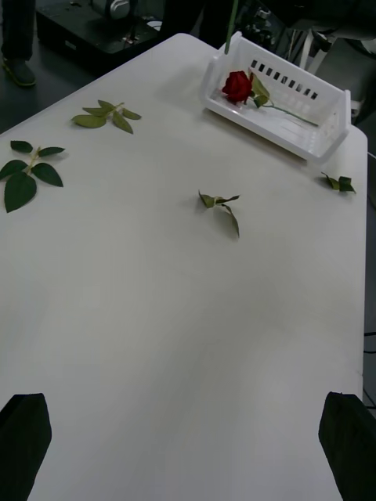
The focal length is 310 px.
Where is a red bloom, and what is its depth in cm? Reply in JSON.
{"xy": [236, 86], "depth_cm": 80.0}
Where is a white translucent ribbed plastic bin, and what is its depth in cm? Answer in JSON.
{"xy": [332, 112], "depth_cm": 86.6}
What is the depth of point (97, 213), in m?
0.500
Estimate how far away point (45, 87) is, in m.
1.889
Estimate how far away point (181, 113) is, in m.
0.743
